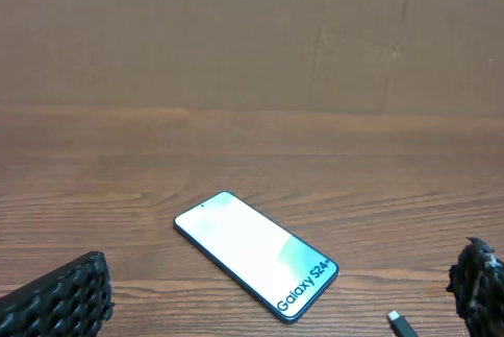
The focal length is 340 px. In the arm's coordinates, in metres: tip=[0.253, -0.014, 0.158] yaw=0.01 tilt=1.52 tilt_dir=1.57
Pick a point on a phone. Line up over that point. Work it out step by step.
Phone: pixel (274, 264)
Spot straight below the gripper: below the picture
Error right in the picture ≈ 0.017 m
Error up in the picture ≈ 0.146 m
Picture right, in the arm's axes = (cos(yaw), sin(yaw)) = (cos(0.01), sin(0.01)) = (1.000, 0.010)
Picture up, in the arm's axes = (-sin(yaw), cos(yaw)) = (-0.010, 1.000)
Move = error right * picture right + error up * picture up = 0.017 * (1.000, 0.010) + 0.146 * (-0.010, 1.000) = (0.016, 0.146) m
Target = tip + move = (0.253, -0.014) + (0.016, 0.146) = (0.269, 0.132) m
Length of the move = sqrt(0.016^2 + 0.146^2) = 0.147 m
Already lined up (within 0.02 m)? 0.147 >= 0.02, so no
